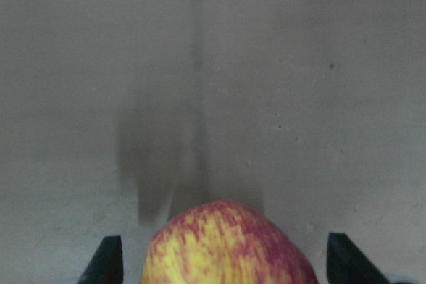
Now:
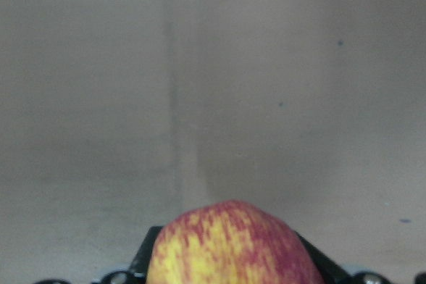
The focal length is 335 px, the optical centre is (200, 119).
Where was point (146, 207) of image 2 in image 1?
[164, 191]
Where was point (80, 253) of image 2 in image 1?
[83, 247]
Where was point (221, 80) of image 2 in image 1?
[259, 34]
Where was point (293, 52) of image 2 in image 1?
[348, 0]
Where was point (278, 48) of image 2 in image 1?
out of view
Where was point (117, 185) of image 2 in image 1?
[129, 163]
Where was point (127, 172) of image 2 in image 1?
[142, 147]
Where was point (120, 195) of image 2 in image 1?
[132, 176]
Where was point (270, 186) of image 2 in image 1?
[316, 166]
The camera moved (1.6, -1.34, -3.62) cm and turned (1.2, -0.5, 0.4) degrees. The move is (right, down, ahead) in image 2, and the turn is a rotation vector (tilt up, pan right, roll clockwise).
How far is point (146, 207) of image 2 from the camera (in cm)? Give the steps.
Match in image 1: (164, 191)
Lens distortion: small
Corrected for the turn = (164, 191) rotated by (-1.2, 0.5, -0.4) degrees = (167, 199)
Shift in x = 167 - 146 = 21 px
Pixels from centre = 167 - 200 = -33 px
Depth = (focal length × move right - pixels from centre × move ahead) / shift = (335 × 1.6 - (-33) × (-3.62)) / 21 = (536 - 119.46) / 21 = 416.54 / 21 = 19.8 cm
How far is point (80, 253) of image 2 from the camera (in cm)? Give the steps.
Match in image 1: (83, 247)
Lens distortion: small
Corrected for the turn = (83, 247) rotated by (-1.2, 0.5, -0.4) degrees = (86, 256)
Shift in x = 86 - 80 = 6 px, too small to triangulate
Estimated depth ≈ 19.3 cm
